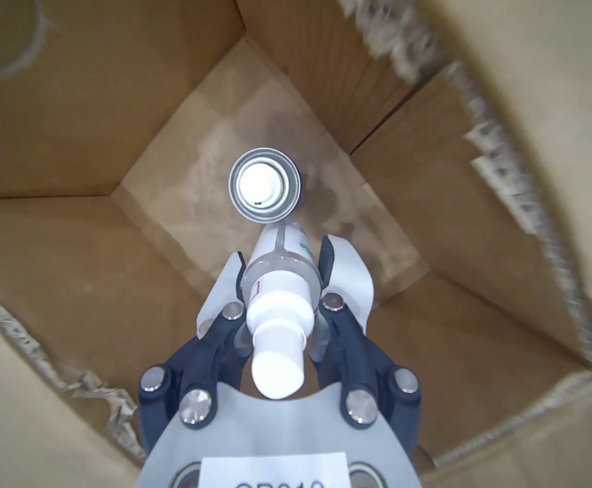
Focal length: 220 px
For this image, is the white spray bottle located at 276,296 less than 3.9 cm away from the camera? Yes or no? No
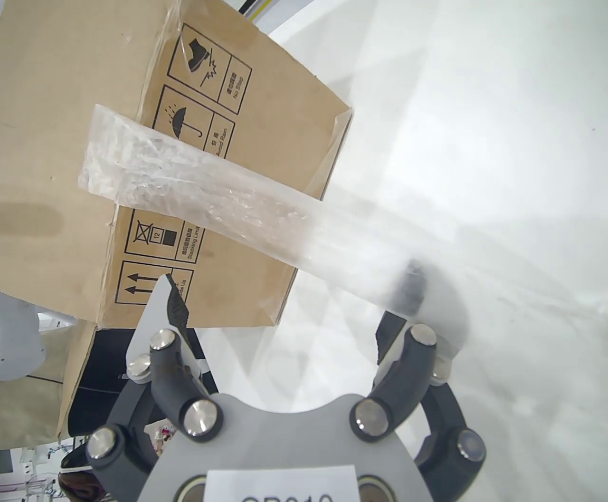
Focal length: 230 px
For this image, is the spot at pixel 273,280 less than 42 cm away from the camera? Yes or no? Yes
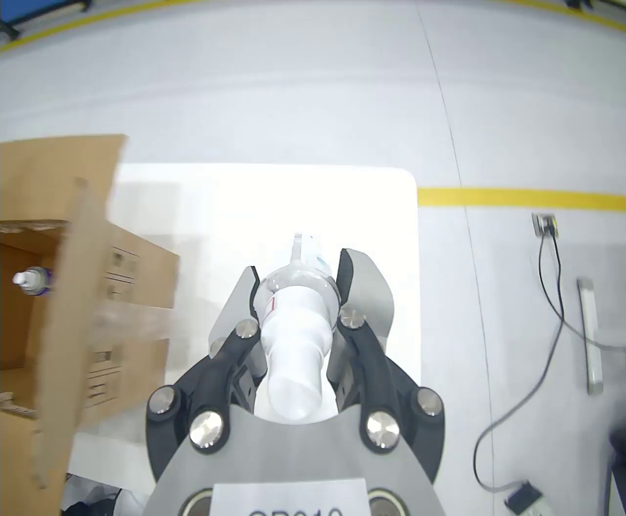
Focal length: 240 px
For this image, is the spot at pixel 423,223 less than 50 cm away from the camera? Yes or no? No
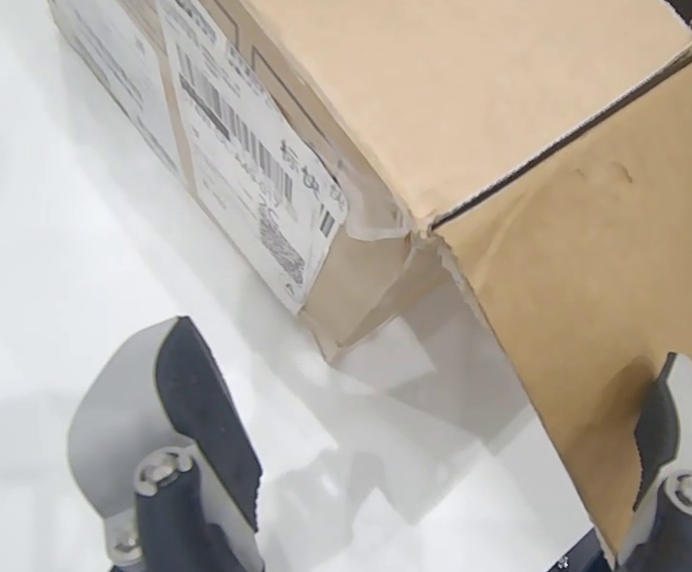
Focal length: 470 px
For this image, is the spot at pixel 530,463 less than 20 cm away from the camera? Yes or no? No
